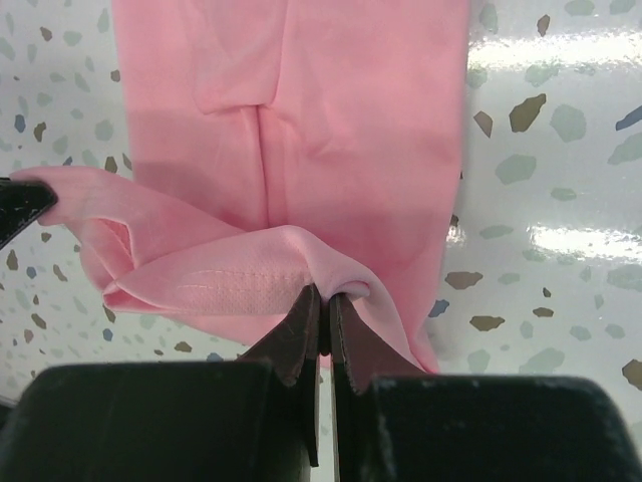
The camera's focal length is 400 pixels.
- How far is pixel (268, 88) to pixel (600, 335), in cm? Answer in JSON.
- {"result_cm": 23.1}
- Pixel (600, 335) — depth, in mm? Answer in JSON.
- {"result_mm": 217}
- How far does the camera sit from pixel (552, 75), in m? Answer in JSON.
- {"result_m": 0.186}
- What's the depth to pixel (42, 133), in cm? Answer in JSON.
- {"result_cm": 31.4}
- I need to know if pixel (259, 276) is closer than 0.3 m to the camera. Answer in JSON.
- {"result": true}
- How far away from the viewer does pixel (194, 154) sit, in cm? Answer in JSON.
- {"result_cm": 26.3}
